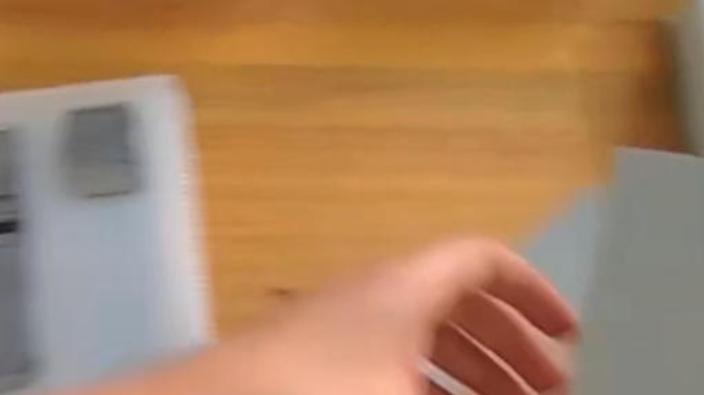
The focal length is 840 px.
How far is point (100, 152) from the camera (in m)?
0.361
